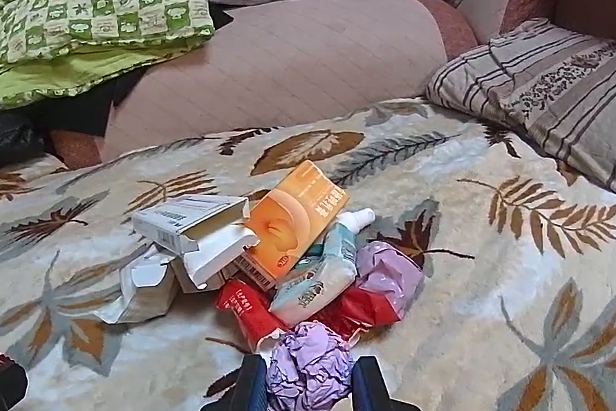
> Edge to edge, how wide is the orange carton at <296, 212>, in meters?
About 0.045 meters.
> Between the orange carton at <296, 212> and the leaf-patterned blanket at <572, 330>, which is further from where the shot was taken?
The orange carton.
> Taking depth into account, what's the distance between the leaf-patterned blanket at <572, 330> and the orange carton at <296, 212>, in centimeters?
About 20.4 centimeters.
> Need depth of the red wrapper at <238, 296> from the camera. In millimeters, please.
About 257 millimeters.
